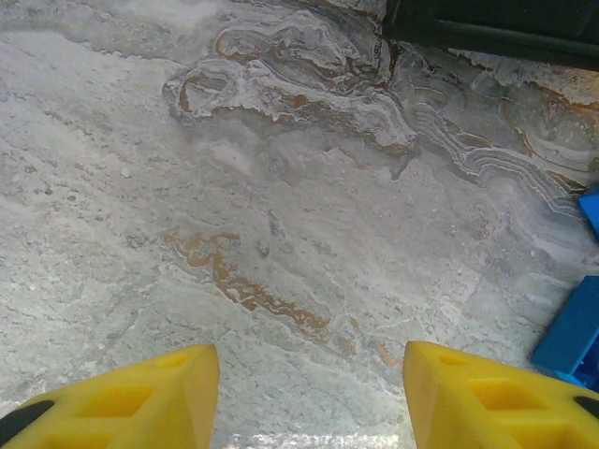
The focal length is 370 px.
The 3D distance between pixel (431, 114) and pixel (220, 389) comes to 5.7 inches.
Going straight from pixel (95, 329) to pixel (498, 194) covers 6.9 inches.
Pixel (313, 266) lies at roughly 5.8 inches from the camera.
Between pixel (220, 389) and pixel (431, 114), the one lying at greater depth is pixel (431, 114).
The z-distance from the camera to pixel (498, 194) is 6.5 inches.
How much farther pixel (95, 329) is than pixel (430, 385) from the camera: 2.3 inches.
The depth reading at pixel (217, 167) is 5.7 inches.
